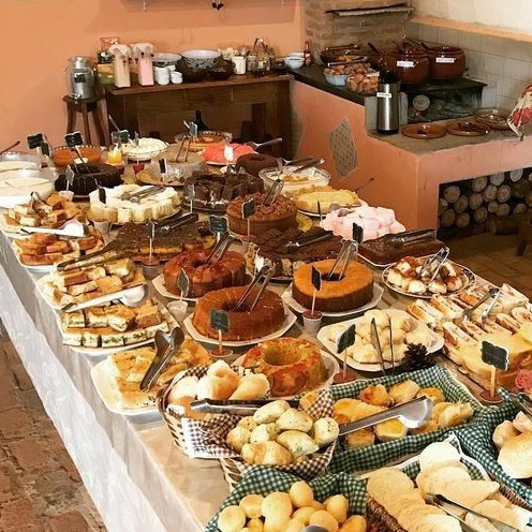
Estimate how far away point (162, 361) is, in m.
2.15
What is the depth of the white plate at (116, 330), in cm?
232.4
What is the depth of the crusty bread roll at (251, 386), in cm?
193.1
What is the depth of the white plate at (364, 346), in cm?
235.5
